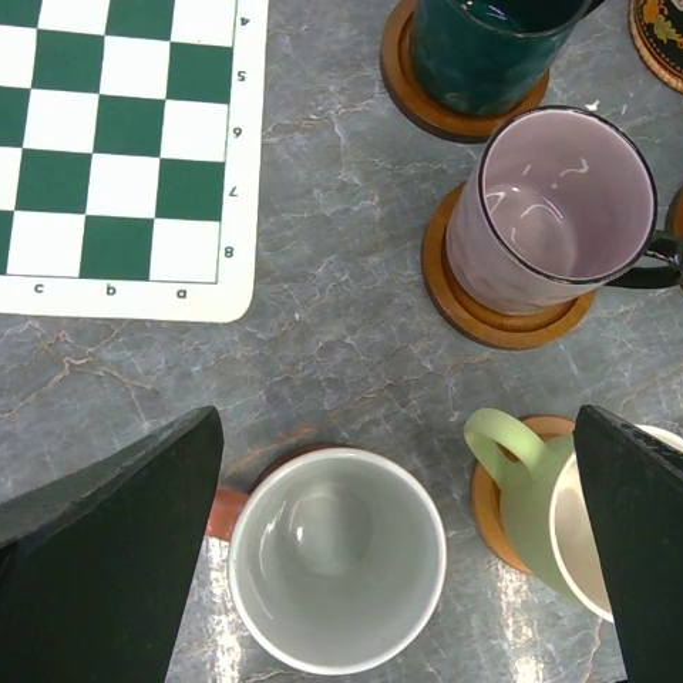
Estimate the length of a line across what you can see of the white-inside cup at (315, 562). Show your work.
True span ≈ 8.0 cm
Edges: (229, 562), (446, 562)
Span in the image = 446 − 229 = 217 px
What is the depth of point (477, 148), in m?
0.389
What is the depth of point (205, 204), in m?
0.354
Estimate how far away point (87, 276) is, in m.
0.336
